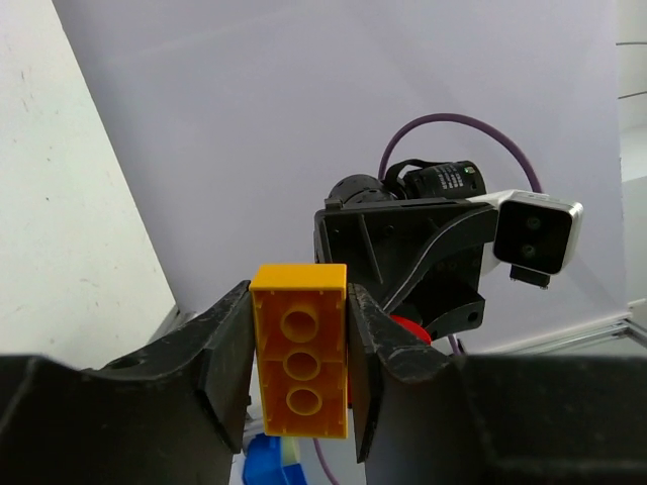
Query: What's the distance to the yellow lego at <299, 349> from the camera position (mm)? Answer in JSON.
Result: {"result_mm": 134}
Query: What's the distance to the spot at pixel <384, 63> from the camera position (mm)? Answer in JSON.
Result: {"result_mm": 730}
Query: What's the distance to the spot at pixel <189, 177> from the camera position (mm)? Answer in JSON.
Result: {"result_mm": 767}
Query: What's the distance to the spot at pixel <499, 179> from the camera position (mm)? Answer in JSON.
Result: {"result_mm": 801}
Query: What's the distance to the spot at pixel <170, 156> from the camera position (mm)? Answer in JSON.
Result: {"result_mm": 752}
Query: What's the distance to the spot at pixel <185, 387> from the camera position (mm)? Answer in JSON.
Result: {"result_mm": 74}
Query: Estimate the true distance between the spot at pixel <499, 179> and the yellow lego at <299, 349>. Measure in mm. Answer in JSON.
Result: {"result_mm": 786}
